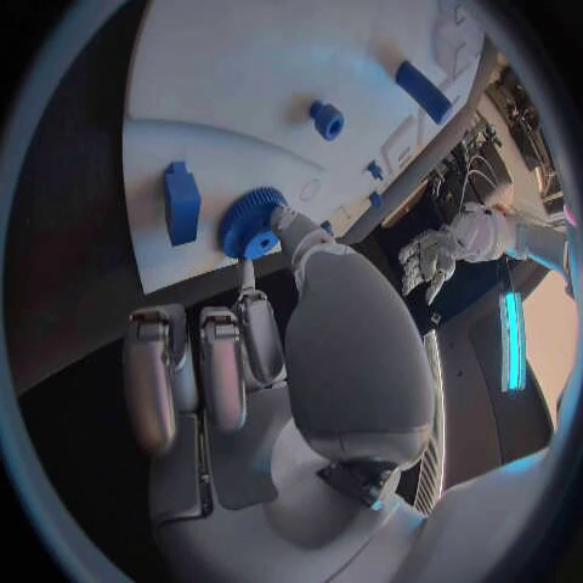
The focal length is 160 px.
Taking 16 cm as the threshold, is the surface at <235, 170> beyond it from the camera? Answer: nope
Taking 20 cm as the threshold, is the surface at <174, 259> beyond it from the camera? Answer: nope
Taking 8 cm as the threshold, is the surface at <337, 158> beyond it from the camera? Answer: yep
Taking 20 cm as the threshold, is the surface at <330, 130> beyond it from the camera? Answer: nope
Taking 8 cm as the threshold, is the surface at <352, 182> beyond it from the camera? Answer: yep
